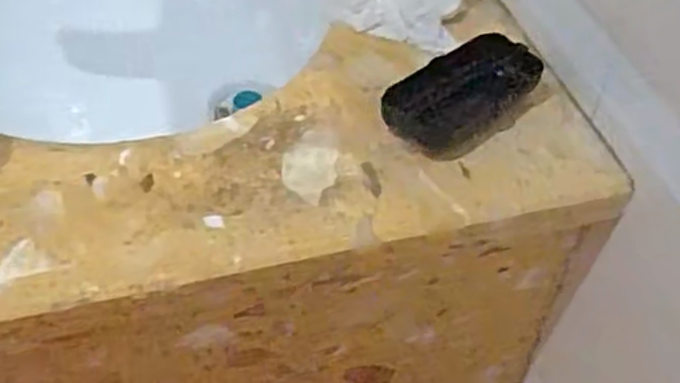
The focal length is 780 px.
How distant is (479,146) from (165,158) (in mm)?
189

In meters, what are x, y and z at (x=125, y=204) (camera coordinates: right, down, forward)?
(-0.119, 0.007, 0.438)

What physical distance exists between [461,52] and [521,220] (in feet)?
0.39

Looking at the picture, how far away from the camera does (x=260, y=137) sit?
477 mm

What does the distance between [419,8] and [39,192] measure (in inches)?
11.00

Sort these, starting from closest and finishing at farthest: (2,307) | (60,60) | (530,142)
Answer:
(2,307) < (530,142) < (60,60)

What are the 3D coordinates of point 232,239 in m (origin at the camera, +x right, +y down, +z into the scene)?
(-0.058, 0.026, 0.425)

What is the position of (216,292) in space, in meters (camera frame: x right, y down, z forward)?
(-0.067, 0.055, 0.426)

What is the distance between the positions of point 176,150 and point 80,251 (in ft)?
0.29

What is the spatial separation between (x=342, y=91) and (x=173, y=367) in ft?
0.68

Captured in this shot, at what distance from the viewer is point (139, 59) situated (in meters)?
0.77

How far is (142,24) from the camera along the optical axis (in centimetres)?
77.3

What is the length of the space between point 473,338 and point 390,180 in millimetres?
192

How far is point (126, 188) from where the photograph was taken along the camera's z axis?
44.6cm

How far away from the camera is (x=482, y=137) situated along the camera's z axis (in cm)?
48.2

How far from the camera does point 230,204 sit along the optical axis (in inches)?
17.35

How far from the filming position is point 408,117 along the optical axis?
486 mm

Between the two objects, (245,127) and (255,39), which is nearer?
(245,127)

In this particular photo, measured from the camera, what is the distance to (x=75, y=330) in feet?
1.38

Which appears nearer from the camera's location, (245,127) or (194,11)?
(245,127)

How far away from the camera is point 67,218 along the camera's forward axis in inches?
16.88

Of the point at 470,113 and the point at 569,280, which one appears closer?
the point at 470,113

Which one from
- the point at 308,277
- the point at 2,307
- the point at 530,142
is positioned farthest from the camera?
the point at 530,142
